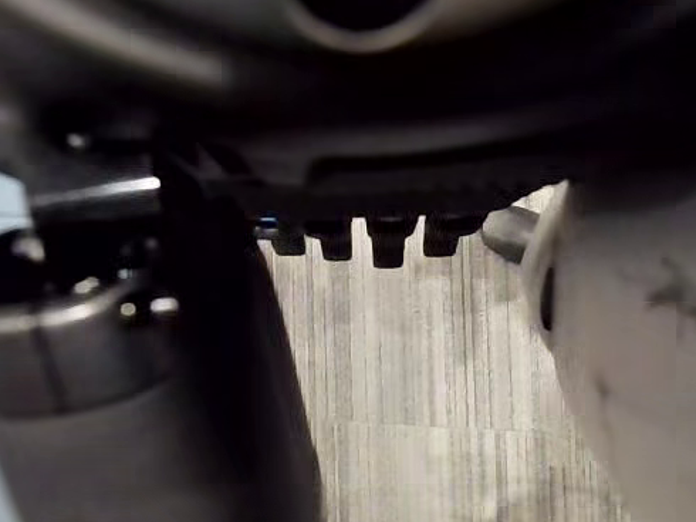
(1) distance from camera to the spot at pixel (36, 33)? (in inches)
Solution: about 1.6 inches
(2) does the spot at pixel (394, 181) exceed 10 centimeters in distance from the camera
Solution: no
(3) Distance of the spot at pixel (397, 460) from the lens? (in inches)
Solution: about 25.7 inches
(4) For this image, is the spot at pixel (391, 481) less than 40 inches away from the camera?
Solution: yes
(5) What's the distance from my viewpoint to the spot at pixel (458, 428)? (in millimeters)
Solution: about 628 millimeters
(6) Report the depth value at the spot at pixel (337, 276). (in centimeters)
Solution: about 65.6 centimeters
